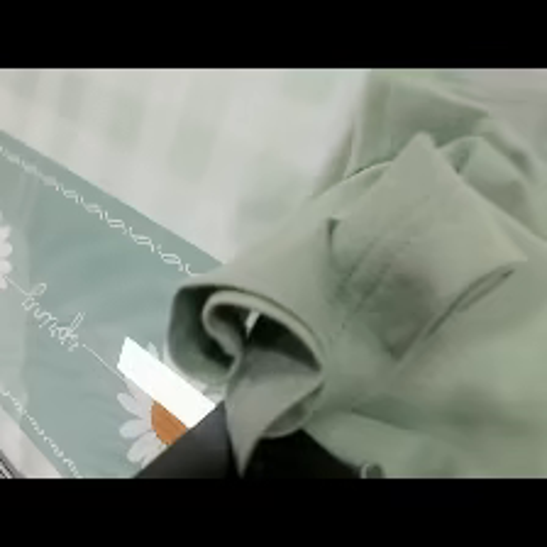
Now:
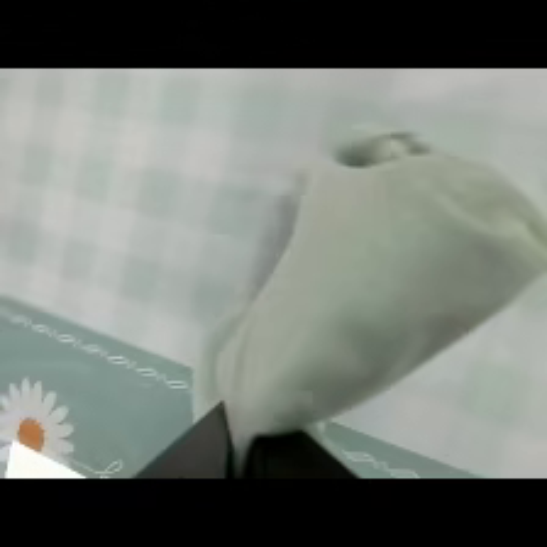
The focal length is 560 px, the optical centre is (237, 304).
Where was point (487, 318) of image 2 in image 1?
out of view
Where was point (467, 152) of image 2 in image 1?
out of view
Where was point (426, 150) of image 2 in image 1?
out of view
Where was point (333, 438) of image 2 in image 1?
out of view
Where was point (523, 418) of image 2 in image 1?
out of view
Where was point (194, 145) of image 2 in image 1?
out of view
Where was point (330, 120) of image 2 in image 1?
out of view
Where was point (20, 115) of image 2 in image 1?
out of view
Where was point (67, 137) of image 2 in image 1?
out of view
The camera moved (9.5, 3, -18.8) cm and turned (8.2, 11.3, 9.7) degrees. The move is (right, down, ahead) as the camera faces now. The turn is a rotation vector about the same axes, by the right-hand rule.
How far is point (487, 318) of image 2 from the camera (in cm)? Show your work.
In image 1: out of view, so can't triangulate
Depth ~ 37.0 cm
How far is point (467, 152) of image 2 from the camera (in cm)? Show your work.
In image 1: out of view, so can't triangulate
Depth ~ 36.2 cm
